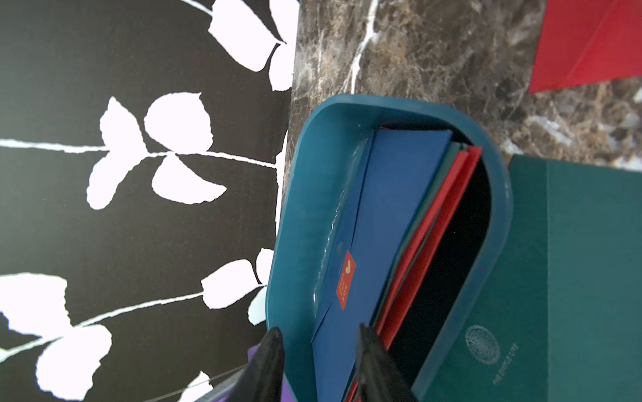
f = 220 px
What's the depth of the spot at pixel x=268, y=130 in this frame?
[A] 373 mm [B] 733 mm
A
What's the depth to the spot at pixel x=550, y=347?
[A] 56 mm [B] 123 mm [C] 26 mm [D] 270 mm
B
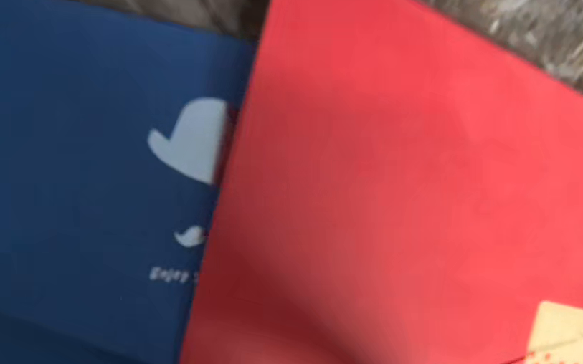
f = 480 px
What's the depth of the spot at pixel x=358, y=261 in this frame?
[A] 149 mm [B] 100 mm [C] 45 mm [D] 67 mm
B
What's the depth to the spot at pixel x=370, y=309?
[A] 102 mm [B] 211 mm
A
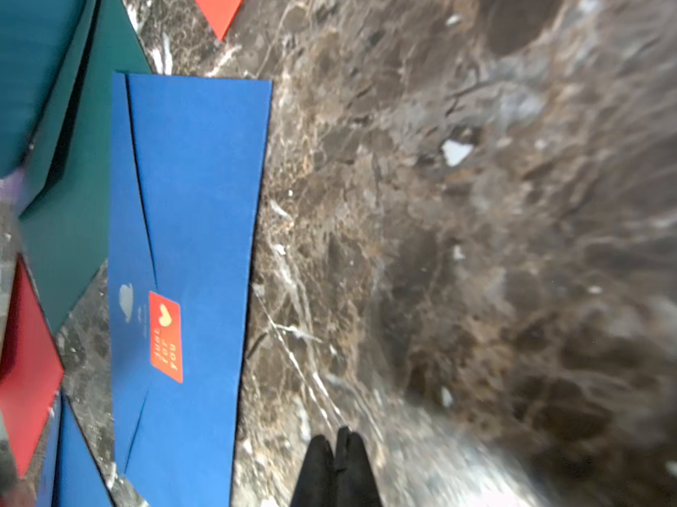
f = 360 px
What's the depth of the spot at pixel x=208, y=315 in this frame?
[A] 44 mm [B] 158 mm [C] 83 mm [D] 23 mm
B
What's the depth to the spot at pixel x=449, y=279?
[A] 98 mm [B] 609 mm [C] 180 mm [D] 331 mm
A
